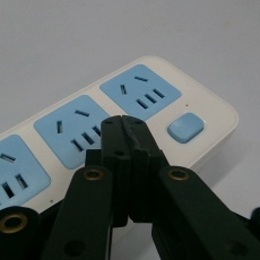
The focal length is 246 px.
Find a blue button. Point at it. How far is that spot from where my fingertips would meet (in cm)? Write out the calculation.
Where the fingertips would meet: pixel (125, 151), depth ~ 11.4 cm
Blue button: pixel (185, 126), depth ~ 12.0 cm
Ahead = object depth - fingertip depth = 12.0 - 11.4 = 0.6 cm
Right of the fingertips ~ 3.0 cm
Down from the fingertips ~ -1.2 cm
Distance = sqrt(ahead**2 + right**2 + down**2) = sqrt(0.6**2 + 3.0**2 + (-1.2)**2) = 3.3 cm
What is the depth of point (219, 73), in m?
0.187
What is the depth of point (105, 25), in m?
0.224
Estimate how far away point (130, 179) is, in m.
0.079
